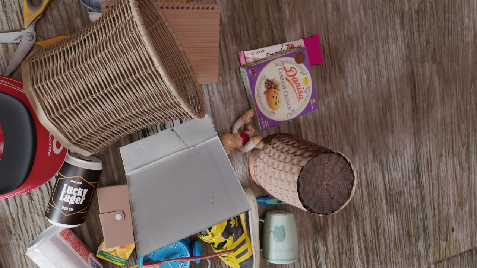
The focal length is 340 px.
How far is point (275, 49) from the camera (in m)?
0.753
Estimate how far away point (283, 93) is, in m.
0.724
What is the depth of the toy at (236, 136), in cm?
73.1
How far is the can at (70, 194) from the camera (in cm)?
64.5
